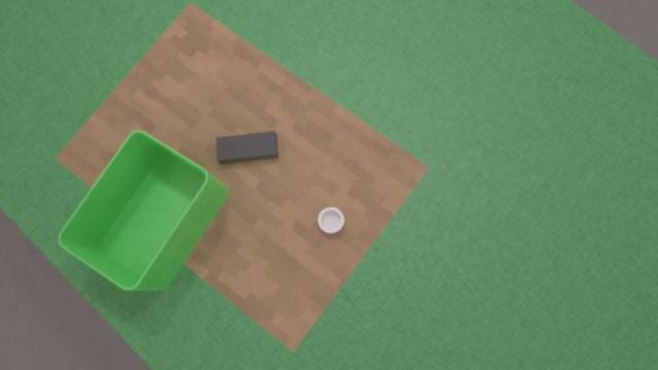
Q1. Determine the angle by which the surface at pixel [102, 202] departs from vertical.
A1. 0 deg

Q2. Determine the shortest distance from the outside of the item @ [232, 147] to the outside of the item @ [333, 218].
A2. 12.3 cm

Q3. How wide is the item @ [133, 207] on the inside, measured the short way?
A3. 14.0 cm

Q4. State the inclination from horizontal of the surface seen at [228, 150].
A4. 0 deg

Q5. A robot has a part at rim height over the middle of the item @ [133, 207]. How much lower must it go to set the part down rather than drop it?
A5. 11.5 cm

